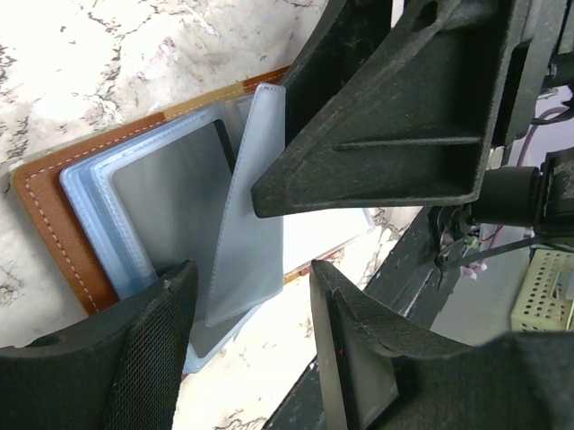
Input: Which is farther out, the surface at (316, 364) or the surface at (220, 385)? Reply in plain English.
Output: The surface at (316, 364).
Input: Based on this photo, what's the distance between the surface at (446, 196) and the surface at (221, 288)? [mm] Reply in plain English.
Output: 91 mm or so.
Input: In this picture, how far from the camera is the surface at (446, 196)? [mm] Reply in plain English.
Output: Roughly 142 mm.
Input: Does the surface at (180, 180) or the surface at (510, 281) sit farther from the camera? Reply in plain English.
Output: The more distant is the surface at (510, 281).
